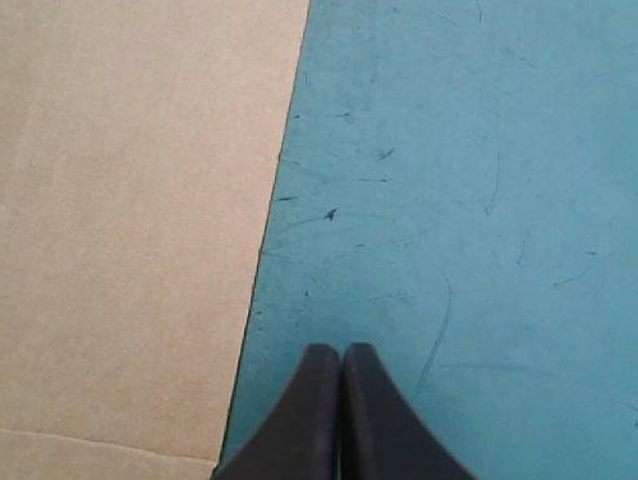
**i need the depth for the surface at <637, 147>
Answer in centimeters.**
25.2 centimeters

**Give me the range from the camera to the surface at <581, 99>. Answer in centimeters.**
25.5 centimeters

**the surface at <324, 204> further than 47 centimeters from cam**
no

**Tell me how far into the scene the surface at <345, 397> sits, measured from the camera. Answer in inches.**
3.9 inches

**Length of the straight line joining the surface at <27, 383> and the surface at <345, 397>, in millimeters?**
178 millimeters

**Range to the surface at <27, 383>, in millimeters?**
236 millimeters

